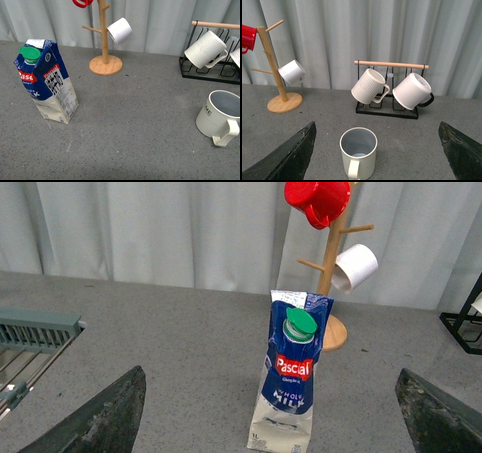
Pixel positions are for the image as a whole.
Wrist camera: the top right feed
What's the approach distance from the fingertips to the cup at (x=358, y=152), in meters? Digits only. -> 0.191
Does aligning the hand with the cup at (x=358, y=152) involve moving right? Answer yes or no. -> No.
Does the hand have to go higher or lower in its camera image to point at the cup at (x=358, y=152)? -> down
